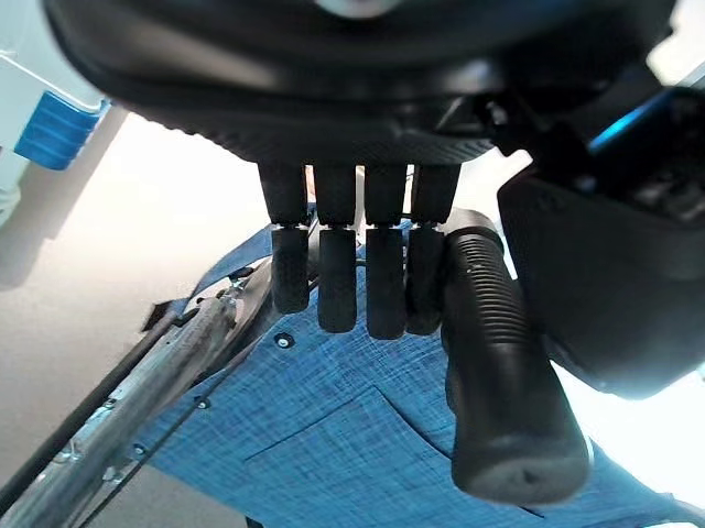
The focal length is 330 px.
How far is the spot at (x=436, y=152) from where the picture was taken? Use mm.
Approximately 83 mm.
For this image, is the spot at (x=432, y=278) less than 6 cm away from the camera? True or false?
false
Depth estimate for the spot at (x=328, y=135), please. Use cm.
7.4 cm, roughly.
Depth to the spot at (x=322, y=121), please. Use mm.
Approximately 69 mm.
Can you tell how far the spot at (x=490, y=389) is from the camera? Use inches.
I'd estimate 2.6 in.
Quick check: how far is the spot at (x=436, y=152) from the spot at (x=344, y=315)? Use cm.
I'd say 6.6 cm.
